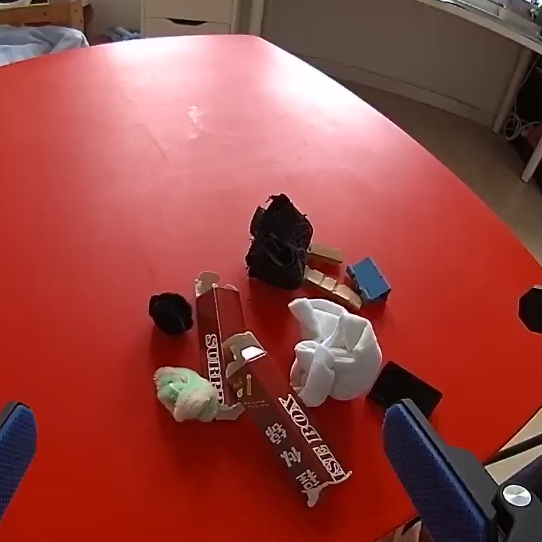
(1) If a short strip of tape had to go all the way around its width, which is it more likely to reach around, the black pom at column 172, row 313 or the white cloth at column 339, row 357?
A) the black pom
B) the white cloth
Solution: A) the black pom
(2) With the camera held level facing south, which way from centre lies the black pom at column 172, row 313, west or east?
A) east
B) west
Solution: A) east
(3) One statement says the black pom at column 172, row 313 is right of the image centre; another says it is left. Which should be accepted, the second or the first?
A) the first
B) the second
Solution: B) the second
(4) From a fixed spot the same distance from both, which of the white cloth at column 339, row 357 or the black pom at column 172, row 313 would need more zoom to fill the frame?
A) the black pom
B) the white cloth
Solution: A) the black pom
